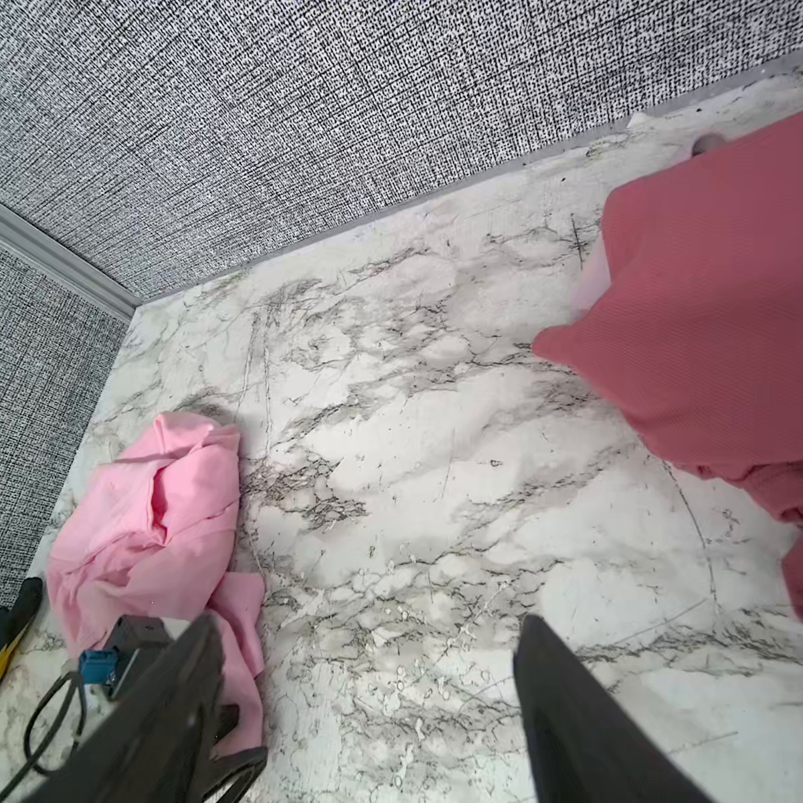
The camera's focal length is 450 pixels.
Centering the tool tip on the light pink cloth at pixel [142, 550] calls for a sideways translation of 0.223 meters to the left.
From the lens, the light pink cloth at pixel [142, 550] is about 0.447 meters away.
